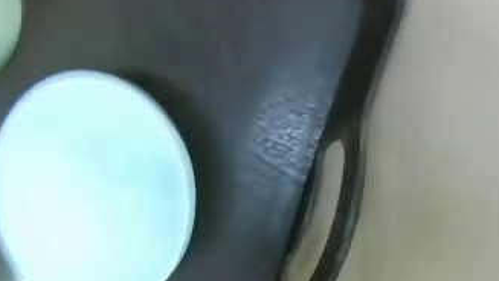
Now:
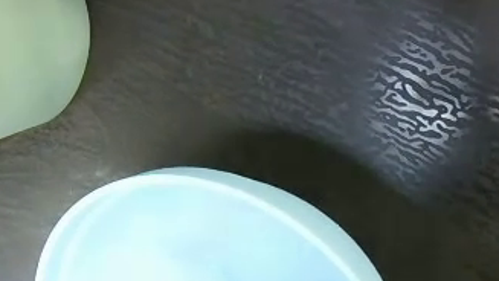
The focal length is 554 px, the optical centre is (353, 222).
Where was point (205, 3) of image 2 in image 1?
[95, 8]
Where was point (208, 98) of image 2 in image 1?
[95, 60]
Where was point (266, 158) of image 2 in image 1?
hidden
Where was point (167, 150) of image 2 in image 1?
hidden
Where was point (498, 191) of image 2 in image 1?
[249, 92]
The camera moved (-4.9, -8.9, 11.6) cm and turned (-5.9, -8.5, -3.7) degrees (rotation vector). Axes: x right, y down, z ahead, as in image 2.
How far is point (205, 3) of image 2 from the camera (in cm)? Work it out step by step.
Match in image 1: (95, 8)
Lens distortion: too large to triangulate
Depth ≈ 16.0 cm
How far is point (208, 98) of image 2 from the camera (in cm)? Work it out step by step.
Match in image 1: (95, 60)
Lens distortion: too large to triangulate
Depth ≈ 17.0 cm
